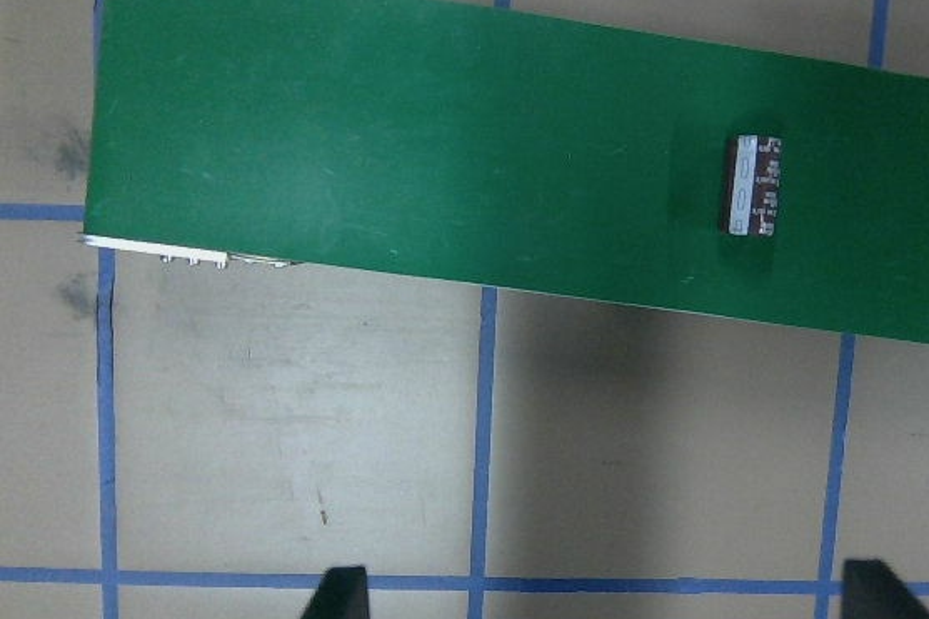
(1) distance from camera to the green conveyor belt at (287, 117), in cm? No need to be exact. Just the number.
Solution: 42
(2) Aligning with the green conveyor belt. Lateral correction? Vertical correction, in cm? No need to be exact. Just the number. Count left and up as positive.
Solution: (15, 13)
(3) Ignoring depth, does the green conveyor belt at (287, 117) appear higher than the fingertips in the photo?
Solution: yes
